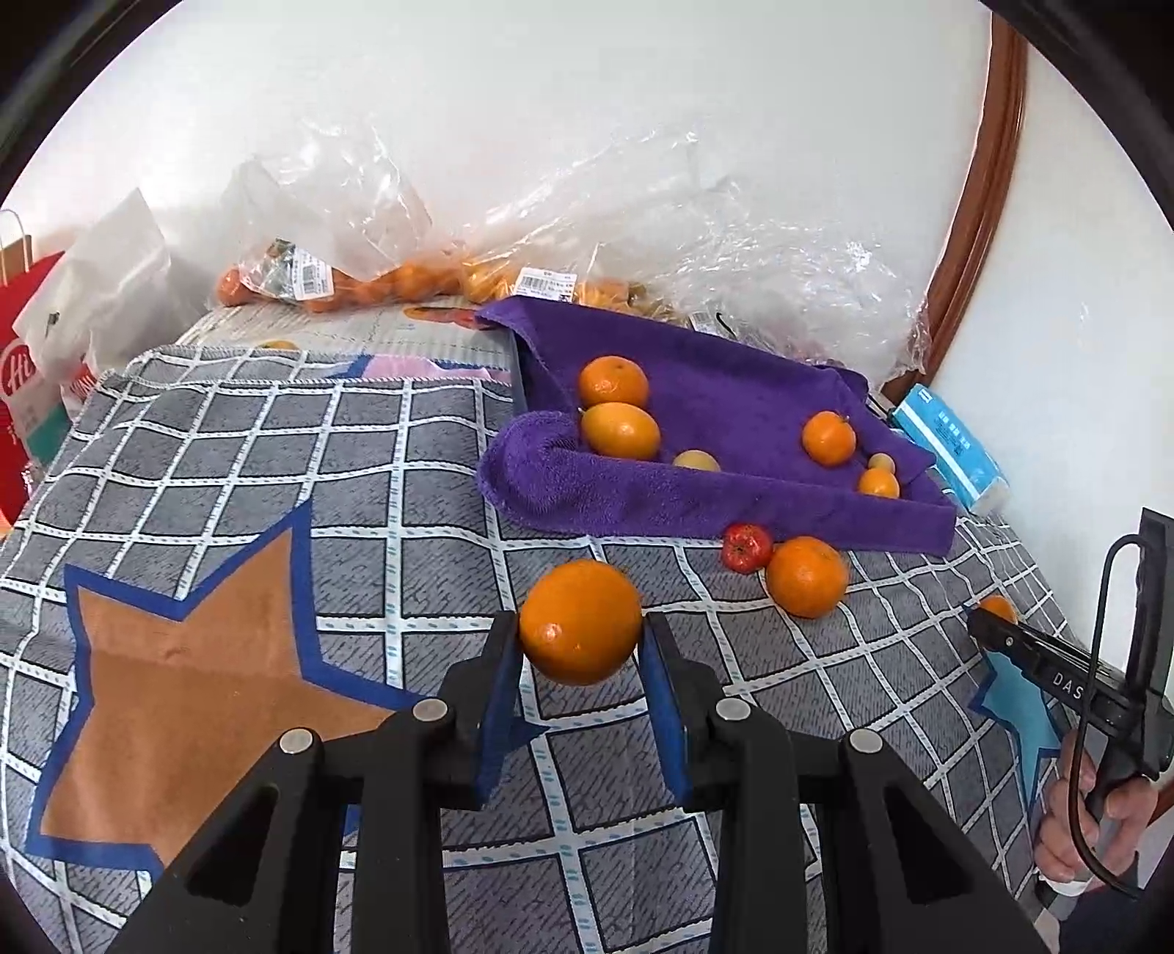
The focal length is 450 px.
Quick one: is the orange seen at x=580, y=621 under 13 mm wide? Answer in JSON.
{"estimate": false}
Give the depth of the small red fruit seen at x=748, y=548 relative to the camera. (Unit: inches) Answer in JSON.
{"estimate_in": 7.6}
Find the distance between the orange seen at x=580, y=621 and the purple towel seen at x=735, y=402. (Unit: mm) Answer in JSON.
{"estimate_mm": 289}
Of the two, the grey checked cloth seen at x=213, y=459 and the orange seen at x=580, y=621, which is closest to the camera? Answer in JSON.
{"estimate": "orange"}
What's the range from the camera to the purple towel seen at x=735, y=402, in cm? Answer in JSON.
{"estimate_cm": 33.9}
